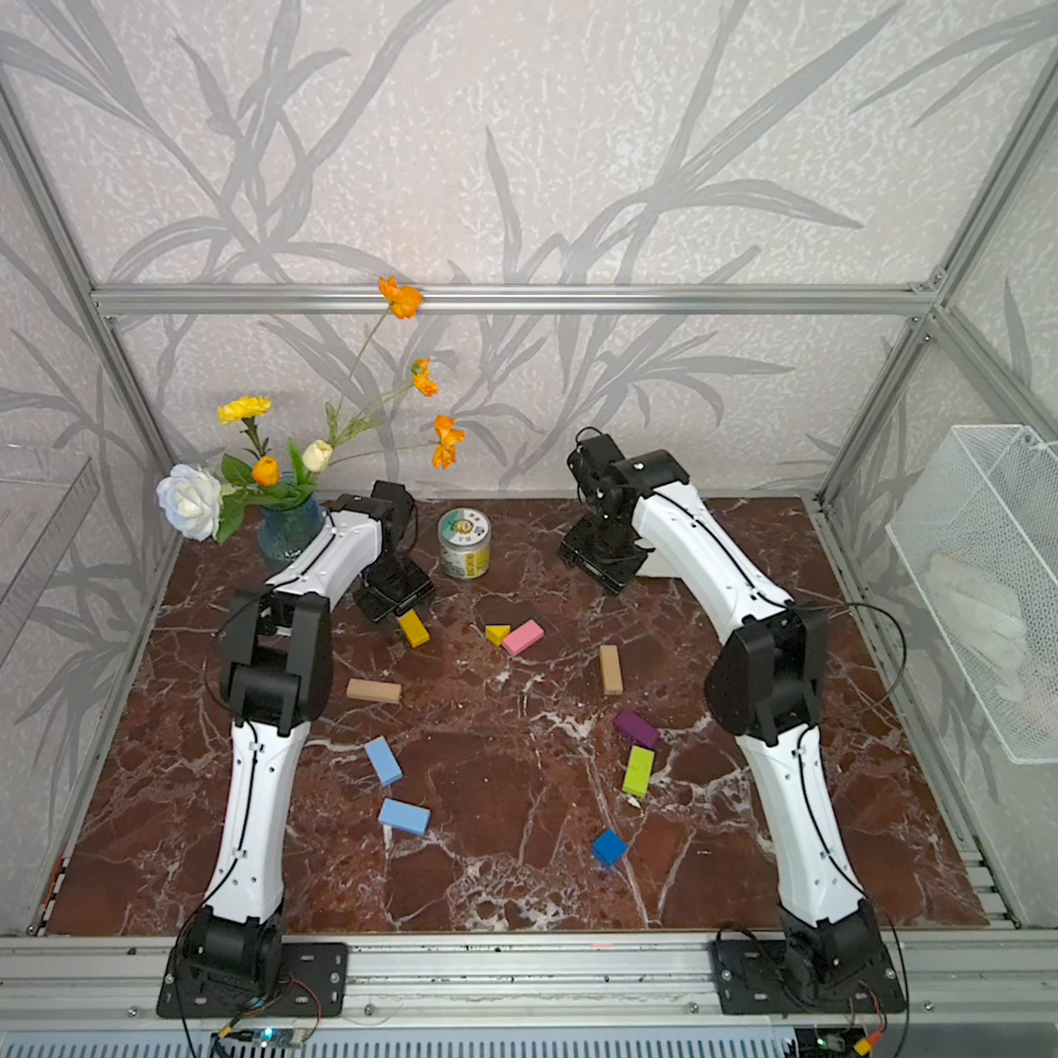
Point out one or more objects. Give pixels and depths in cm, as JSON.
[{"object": "pink rectangular block", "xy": [523, 638], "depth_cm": 103.6}, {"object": "purple block", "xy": [640, 728], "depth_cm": 94.8}, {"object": "lime green block", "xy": [637, 779], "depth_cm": 89.5}, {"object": "dark blue cube block", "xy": [608, 848], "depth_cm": 84.0}, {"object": "sunflower seed tin can", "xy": [466, 533], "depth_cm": 107.0}, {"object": "aluminium front rail", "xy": [957, 980], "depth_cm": 76.6}]
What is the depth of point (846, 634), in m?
1.054
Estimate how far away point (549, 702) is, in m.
0.977
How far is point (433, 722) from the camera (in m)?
0.956
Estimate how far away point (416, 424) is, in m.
1.153
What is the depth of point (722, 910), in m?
0.806
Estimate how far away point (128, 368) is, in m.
1.035
